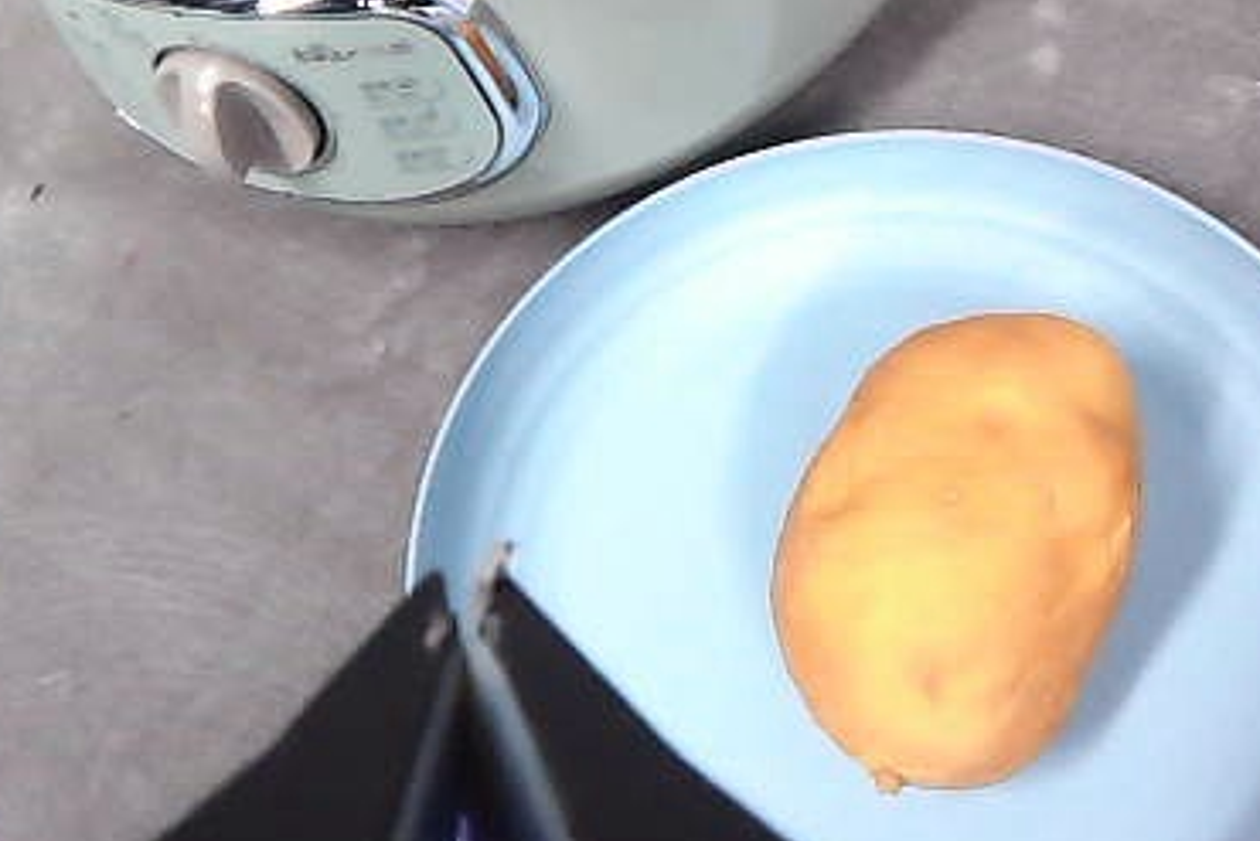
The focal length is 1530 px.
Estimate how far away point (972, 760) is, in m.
0.28
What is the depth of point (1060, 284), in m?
0.34
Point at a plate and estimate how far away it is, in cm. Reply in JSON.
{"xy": [631, 430], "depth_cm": 36.0}
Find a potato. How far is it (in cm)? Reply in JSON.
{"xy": [958, 543], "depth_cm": 27.2}
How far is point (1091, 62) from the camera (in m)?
0.37
